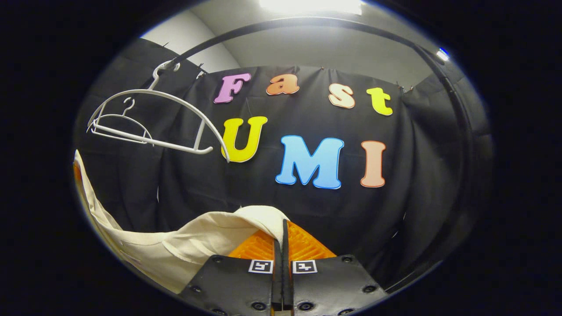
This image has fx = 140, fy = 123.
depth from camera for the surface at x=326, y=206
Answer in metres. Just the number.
0.680
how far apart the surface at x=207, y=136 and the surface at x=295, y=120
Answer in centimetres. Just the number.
56.9
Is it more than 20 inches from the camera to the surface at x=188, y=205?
yes
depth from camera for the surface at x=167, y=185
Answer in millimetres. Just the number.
768
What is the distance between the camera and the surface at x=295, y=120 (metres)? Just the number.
0.788
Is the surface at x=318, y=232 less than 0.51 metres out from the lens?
no
